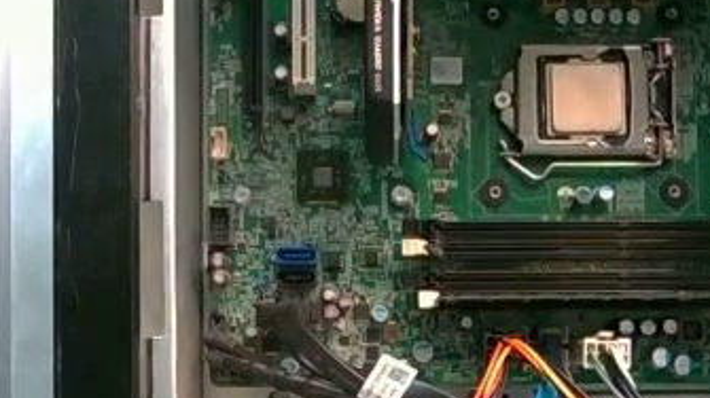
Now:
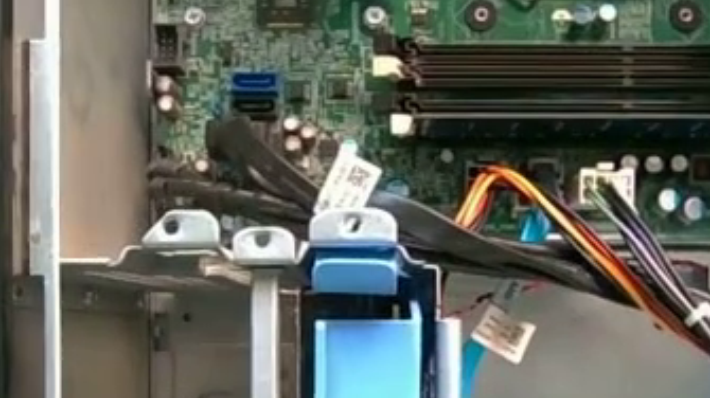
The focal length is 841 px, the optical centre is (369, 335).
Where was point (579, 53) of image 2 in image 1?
[582, 229]
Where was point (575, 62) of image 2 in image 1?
[578, 237]
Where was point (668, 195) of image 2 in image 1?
[660, 353]
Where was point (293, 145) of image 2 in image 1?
[331, 313]
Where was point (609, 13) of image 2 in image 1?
[607, 194]
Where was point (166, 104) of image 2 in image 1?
[219, 277]
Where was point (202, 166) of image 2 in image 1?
[251, 332]
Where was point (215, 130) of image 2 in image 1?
[269, 316]
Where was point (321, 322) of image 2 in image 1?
out of view
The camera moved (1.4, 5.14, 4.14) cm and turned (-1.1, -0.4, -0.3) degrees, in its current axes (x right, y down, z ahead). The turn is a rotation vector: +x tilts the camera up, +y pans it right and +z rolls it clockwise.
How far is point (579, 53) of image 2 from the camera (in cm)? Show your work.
Match in image 1: (582, 229)
Lens distortion: small
Corrected for the turn = (582, 229) rotated by (1.1, 0.4, 0.3) degrees = (589, 213)
Shift in y = 213 - 53 = 160 px
Pixels from centre = 213 - 335 = -122 px
Depth = (focal length * move down - pixels from centre * move ahead) / shift = (841 * 5.14 - (-122) * 4.14) / 160 = (4322.74 - (-505.08)) / 160 = 4827.82 / 160 = 30.2 cm
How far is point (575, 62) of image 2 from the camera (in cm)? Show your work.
Match in image 1: (578, 237)
Lens distortion: small
Corrected for the turn = (578, 237) rotated by (1.1, 0.4, 0.3) degrees = (585, 222)
Shift in y = 222 - 62 = 160 px
Pixels from centre = 222 - 335 = -113 px
Depth = (focal length * move down - pixels from centre * move ahead) / shift = (841 * 5.14 - (-113) * 4.14) / 160 = (4322.74 - (-467.82)) / 160 = 4790.56 / 160 = 29.9 cm
